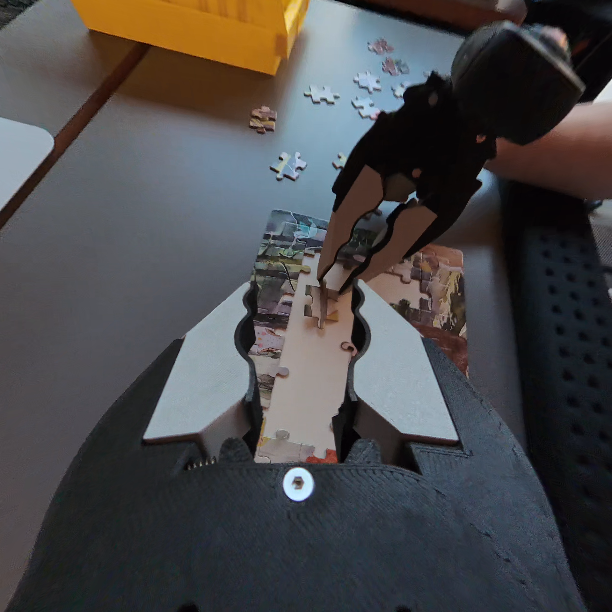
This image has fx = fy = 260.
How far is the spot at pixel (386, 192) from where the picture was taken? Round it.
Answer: The spot at pixel (386, 192) sits about 9 inches away.
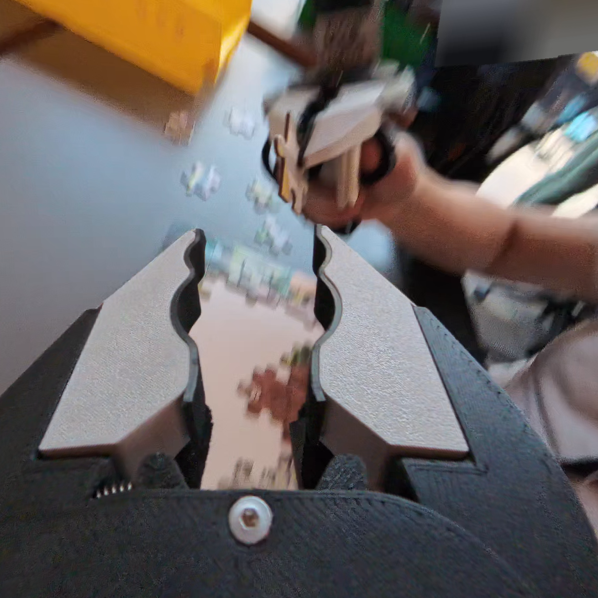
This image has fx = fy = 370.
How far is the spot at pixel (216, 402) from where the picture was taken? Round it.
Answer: The spot at pixel (216, 402) sits about 11 inches away.
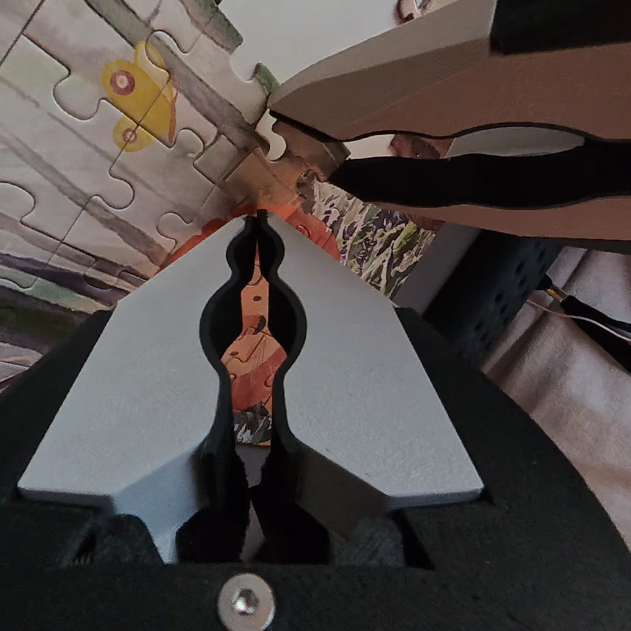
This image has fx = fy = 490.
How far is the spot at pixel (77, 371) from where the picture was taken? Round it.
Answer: The spot at pixel (77, 371) sits about 3 inches away.
